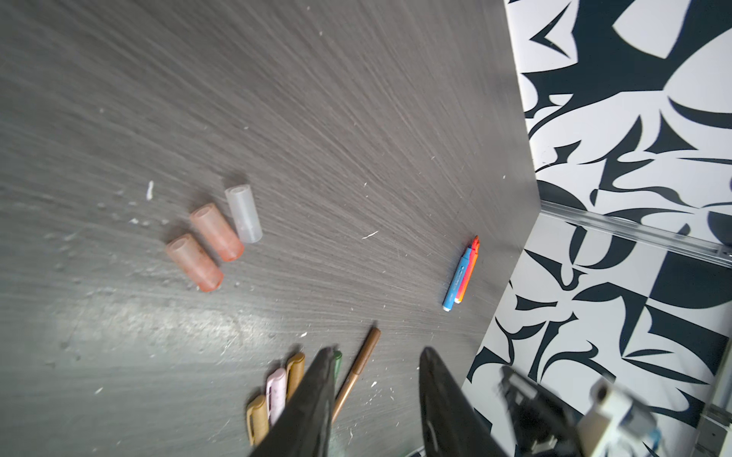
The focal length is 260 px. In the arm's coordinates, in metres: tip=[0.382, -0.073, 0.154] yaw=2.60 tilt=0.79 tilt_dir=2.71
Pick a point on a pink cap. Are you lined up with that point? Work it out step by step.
Pink cap: pixel (207, 218)
Going straight down, the gripper lands at: (244, 245)
Gap right in the image ≈ -0.017 m
Gap up in the image ≈ 0.025 m
Image right, in the arm's axes = (cos(yaw), sin(yaw)) = (cos(2.60), sin(2.60)) = (-0.857, 0.516)
Image up, in the arm's axes = (-sin(yaw), cos(yaw)) = (-0.516, -0.857)
Move = gap right * image right + gap up * image up = -0.017 * (-0.857, 0.516) + 0.025 * (-0.516, -0.857) = (0.002, -0.030) m
New position = tip + move = (0.382, -0.073) + (0.002, -0.030) = (0.384, -0.103) m
Length of the move = sqrt(0.002^2 + (-0.030)^2) = 0.030 m
Lined up (within 0.02 m)? 0.030 >= 0.02, so no
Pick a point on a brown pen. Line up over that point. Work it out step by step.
Brown pen: pixel (374, 334)
Going straight down, the gripper lands at: (244, 245)
Gap right in the image ≈ 0.133 m
Gap up in the image ≈ -0.172 m
Image right, in the arm's axes = (cos(yaw), sin(yaw)) = (cos(2.60), sin(2.60)) = (-0.857, 0.516)
Image up, in the arm's axes = (-sin(yaw), cos(yaw)) = (-0.516, -0.857)
Move = gap right * image right + gap up * image up = 0.133 * (-0.857, 0.516) + (-0.172) * (-0.516, -0.857) = (-0.025, 0.216) m
New position = tip + move = (0.382, -0.073) + (-0.025, 0.216) = (0.357, 0.143) m
Length of the move = sqrt((-0.025)^2 + 0.216^2) = 0.217 m
Already lined up (within 0.02 m)? 0.217 >= 0.02, so no
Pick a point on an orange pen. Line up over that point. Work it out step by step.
Orange pen: pixel (476, 242)
Going straight down, the gripper lands at: (244, 245)
Gap right in the image ≈ 0.393 m
Gap up in the image ≈ -0.137 m
Image right, in the arm's axes = (cos(yaw), sin(yaw)) = (cos(2.60), sin(2.60)) = (-0.857, 0.516)
Image up, in the arm's axes = (-sin(yaw), cos(yaw)) = (-0.516, -0.857)
Move = gap right * image right + gap up * image up = 0.393 * (-0.857, 0.516) + (-0.137) * (-0.516, -0.857) = (-0.266, 0.320) m
New position = tip + move = (0.382, -0.073) + (-0.266, 0.320) = (0.116, 0.247) m
Length of the move = sqrt((-0.266)^2 + 0.320^2) = 0.416 m
Already lined up (within 0.02 m)? 0.416 >= 0.02, so no
